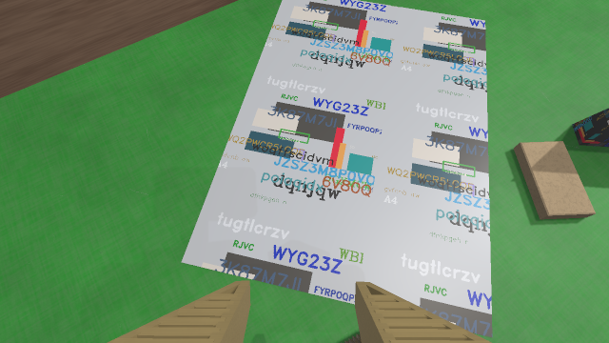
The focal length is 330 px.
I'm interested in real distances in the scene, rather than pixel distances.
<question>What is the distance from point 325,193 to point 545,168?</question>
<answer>16.9 centimeters</answer>
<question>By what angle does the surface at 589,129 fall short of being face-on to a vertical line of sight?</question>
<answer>90°</answer>
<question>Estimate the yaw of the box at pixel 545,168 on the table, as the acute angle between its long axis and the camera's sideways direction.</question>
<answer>88°</answer>
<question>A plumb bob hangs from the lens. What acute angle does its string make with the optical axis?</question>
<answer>26°</answer>
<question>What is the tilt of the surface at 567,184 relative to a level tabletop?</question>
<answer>0°</answer>
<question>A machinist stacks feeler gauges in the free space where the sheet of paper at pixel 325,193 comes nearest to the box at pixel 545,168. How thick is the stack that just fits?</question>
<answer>2.0 centimeters</answer>
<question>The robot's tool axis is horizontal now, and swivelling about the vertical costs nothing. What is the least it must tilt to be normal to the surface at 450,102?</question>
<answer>90°</answer>
